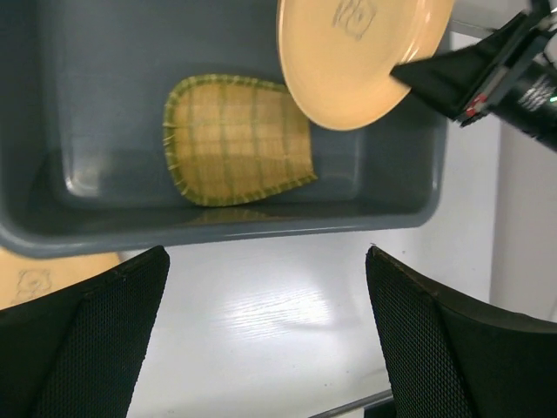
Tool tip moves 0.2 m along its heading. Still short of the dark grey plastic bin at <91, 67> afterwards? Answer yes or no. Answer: yes
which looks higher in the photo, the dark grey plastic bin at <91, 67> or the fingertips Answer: the dark grey plastic bin at <91, 67>
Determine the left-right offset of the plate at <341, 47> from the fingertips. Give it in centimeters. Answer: 6.5 cm to the right
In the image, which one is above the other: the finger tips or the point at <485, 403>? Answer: the finger tips
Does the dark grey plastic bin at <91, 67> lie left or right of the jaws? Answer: left
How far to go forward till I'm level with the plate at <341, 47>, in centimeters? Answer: 25.0 cm
